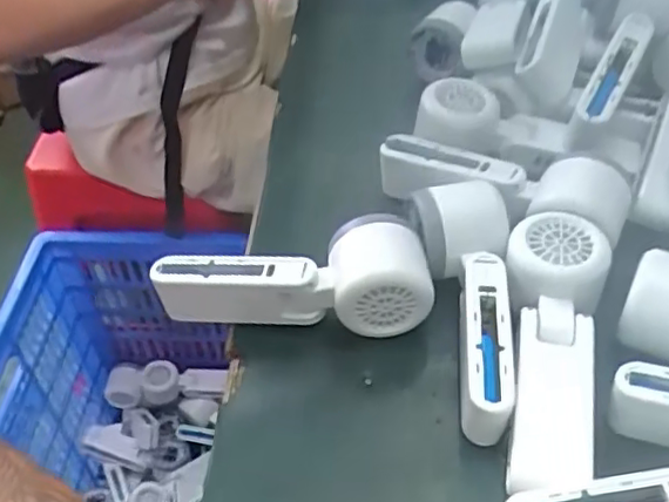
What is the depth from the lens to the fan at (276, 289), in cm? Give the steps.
Edges: (170, 317), (428, 265)
True size parallel to the image plane ≈ 15.9 cm
Apparent size = sqrt((428 - 170)^2 + (317 - 265)^2) = 263 px
Focal length ≈ 710 px
Distance = focal length * true size / apparent size = 710 * 15.9 / 263 = 42.9 cm
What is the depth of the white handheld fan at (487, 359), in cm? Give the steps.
Edges: (435, 186), (495, 444)
True size parallel to the image plane ≈ 15.3 cm
Apparent size = sqrt((495 - 435)^2 + (444 - 186)^2) = 265 px
Distance = focal length * true size / apparent size = 710 * 15.3 / 265 = 41.0 cm
